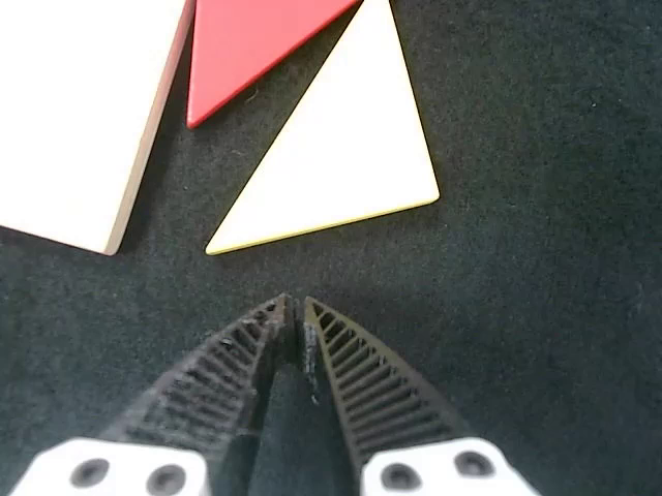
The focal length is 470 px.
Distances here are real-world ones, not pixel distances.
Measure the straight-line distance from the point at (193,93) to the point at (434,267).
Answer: 3.5 in
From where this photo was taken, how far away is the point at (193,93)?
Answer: 5.5 in
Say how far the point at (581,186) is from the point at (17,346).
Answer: 6.9 in
